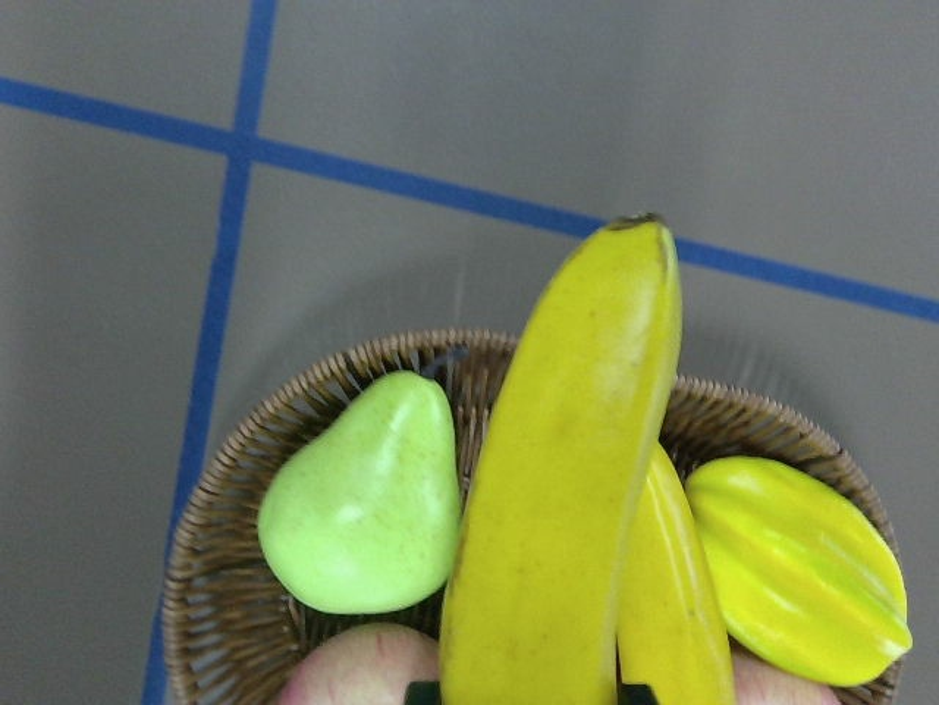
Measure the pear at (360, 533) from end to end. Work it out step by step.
Real span: about 7.6 cm
Edges: (349, 404), (367, 612)
Span in pixels = sqrt((367 - 349)^2 + (612 - 404)^2) = 209 px
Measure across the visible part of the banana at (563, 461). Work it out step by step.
Real span: about 3.5 cm
Edges: (482, 447), (642, 476)
Span in pixels = sqrt((642 - 482)^2 + (476 - 447)^2) = 163 px
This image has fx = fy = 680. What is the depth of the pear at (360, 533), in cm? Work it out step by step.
Depth = focal length * real span / span in pixels = 680 * 7.6 / 209 = 24.7 cm
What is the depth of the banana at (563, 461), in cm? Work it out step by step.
Depth = focal length * real span / span in pixels = 680 * 3.5 / 163 = 14.6 cm
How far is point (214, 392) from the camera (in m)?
0.30
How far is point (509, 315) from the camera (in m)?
0.31
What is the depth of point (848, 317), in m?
0.33
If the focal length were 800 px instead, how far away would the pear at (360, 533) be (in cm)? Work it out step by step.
Depth = focal length * real span / span in pixels = 800 * 7.6 / 209 = 29.1 cm
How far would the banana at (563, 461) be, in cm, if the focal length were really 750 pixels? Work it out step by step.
Depth = focal length * real span / span in pixels = 750 * 3.5 / 163 = 16.1 cm
